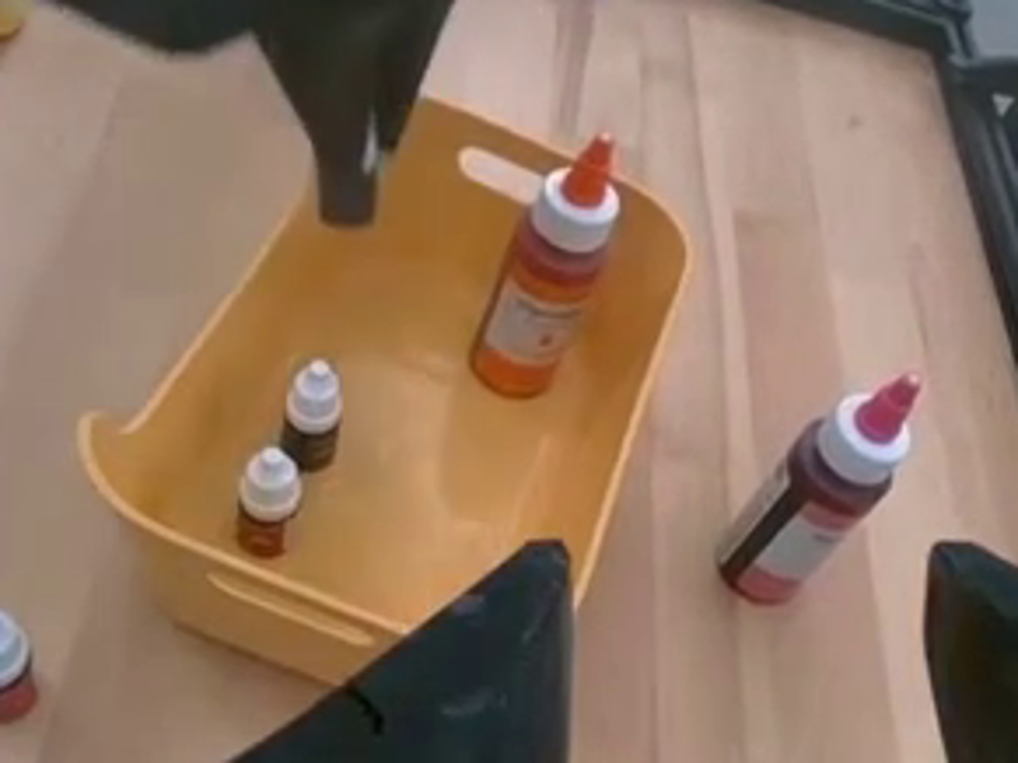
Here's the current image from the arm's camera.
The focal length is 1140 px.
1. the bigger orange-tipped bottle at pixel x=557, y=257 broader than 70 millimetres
No.
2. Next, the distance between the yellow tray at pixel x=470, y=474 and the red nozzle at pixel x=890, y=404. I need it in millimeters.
154 millimetres.
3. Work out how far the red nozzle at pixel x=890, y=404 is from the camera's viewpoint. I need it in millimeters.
362 millimetres.
